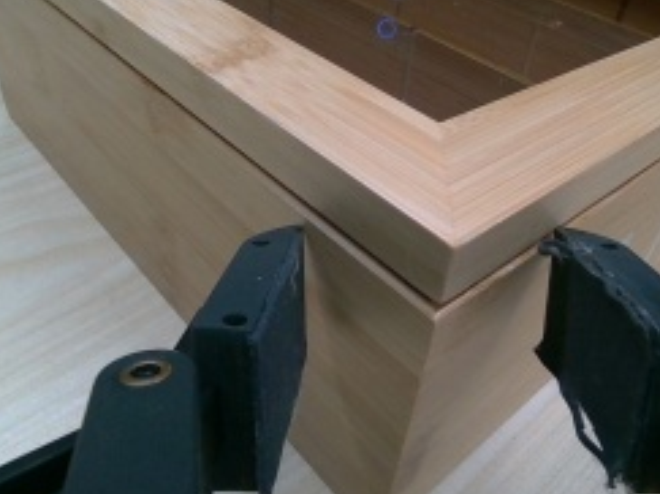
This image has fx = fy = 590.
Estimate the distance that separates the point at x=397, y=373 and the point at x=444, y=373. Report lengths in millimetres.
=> 7
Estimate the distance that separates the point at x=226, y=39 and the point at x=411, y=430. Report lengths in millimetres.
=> 77
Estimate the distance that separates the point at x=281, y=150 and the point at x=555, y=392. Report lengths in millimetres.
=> 118
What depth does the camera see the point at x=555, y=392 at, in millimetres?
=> 165
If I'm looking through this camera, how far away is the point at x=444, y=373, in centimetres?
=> 9.0
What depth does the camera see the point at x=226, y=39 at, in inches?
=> 4.3
